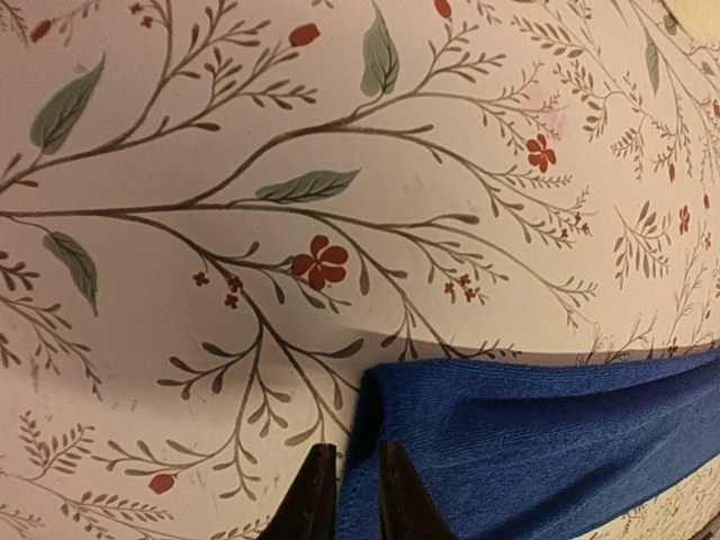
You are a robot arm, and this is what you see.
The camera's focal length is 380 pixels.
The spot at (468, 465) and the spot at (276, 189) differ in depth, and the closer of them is the spot at (276, 189).
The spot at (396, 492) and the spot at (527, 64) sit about 0.14m from each other.
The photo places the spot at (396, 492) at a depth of 0.07m.
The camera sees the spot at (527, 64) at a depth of 0.12m.
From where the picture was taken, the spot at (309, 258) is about 0.11m away.
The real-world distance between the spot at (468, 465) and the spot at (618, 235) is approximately 0.12m.
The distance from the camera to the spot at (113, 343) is 0.10m.
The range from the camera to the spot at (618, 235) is 0.15m.
